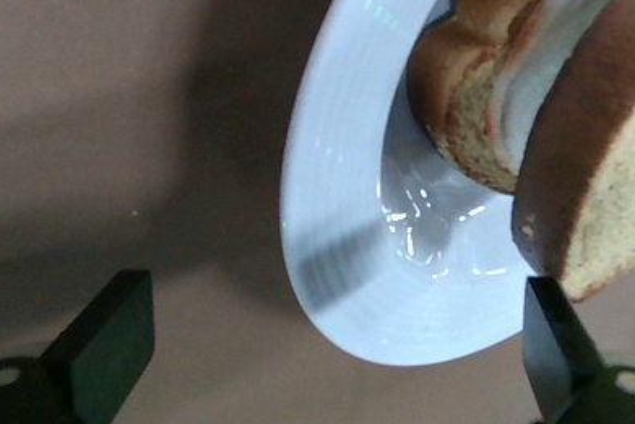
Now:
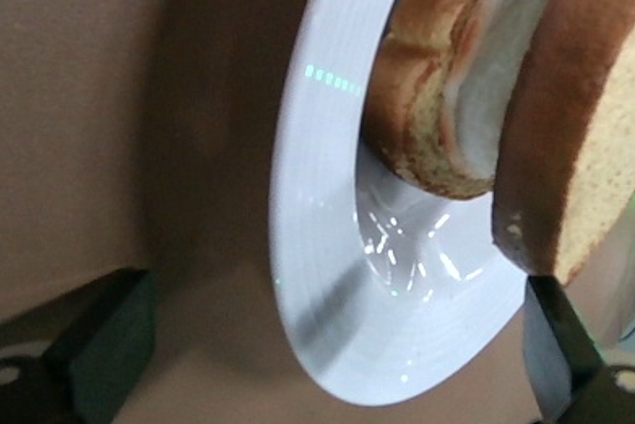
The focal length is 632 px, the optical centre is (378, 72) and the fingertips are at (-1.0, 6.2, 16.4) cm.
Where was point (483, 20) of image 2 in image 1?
[543, 20]
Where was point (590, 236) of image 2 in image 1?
[615, 258]
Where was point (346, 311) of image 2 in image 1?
[353, 267]
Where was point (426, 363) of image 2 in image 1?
[434, 338]
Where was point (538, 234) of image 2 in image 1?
[548, 241]
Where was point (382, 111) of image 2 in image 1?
[430, 89]
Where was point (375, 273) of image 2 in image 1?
[392, 239]
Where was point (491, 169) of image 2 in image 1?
[519, 169]
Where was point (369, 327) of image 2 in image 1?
[375, 288]
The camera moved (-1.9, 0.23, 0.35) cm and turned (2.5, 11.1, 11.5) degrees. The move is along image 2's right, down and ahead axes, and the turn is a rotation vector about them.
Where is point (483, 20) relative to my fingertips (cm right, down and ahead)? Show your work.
Match in image 1: (543, 20)
Lens distortion: small
Without the rotation = (543, 20) rotated by (-2.5, -11.1, -11.5) degrees = (407, 30)
Disparity in x = 407 - 483 = -76 px
Pixels from centre = 407 - 378 = 29 px
Depth = (focal length × move right - pixels from centre × move ahead) / disparity = (632 × (-1.9) - 29 × 0.35) / (-76) = (-1200.8 - 10.15) / (-76) = -1210.95 / (-76) = 15.9 cm
Right of the camera = (x - centre x) × depth / focal length = (483 - 378) × 15.9 / 632 = 2.6 cm
Down from the camera = (y - centre y) × depth / focal length = (20 - 72) × 15.9 / 632 = -1.3 cm
From the fingertips = (right, down, depth) - fingertips = (2.6, -1.3, 15.9) - (-1.0, 6.2, 16.4) = (3.6, -7.5, -0.5) cm
Would closing now pinch that exact spot? no
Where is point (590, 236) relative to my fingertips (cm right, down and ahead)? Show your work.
Match in image 1: (615, 258)
Lens distortion: small
Without the rotation = (615, 258) rotated by (-2.5, -11.1, -11.5) degrees = (519, 240)
Disparity in x = 519 - 590 = -71 px
Pixels from centre = 519 - 378 = 141 px
Depth = (focal length × move right - pixels from centre × move ahead) / disparity = (632 × (-1.9) - 141 × 0.35) / (-71) = (-1200.8 - 49.35) / (-71) = -1250.15 / (-71) = 17.6 cm
Right of the camera = (x - centre x) × depth / focal length = (590 - 378) × 17.6 / 632 = 5.9 cm
Down from the camera = (y - centre y) × depth / focal length = (236 - 72) × 17.6 / 632 = 4.6 cm
From the fingertips = (right, down, depth) - fingertips = (5.9, 4.6, 17.6) - (-1.0, 6.2, 16.4) = (6.9, -1.6, 1.2) cm
Would closing now pinch that exact spot? no
